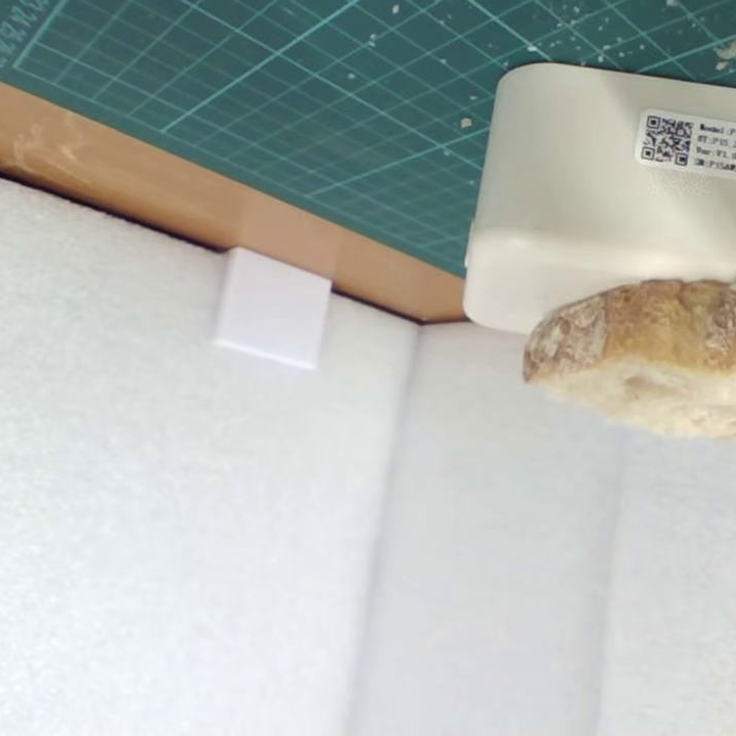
How wide is the white block seen at (276, 294) where the fingers would close on it? (in m) Answer: Around 0.080 meters across.
